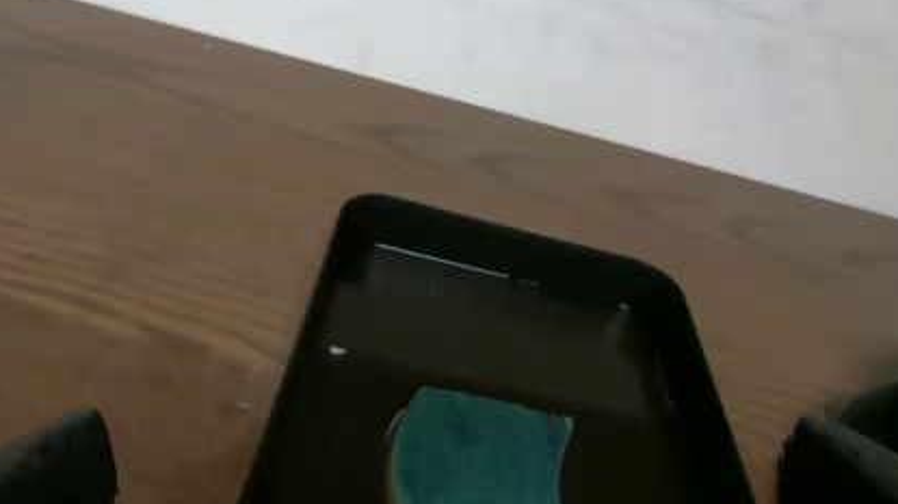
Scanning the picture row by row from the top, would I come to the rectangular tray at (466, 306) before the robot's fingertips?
yes
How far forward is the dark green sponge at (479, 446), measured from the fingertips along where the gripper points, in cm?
13.5
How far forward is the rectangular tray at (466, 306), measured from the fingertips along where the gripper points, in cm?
24.2
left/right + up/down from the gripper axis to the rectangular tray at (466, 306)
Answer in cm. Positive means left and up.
-0.9, -14.3
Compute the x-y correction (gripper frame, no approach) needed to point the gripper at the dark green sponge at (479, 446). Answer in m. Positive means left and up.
-0.012, -0.135
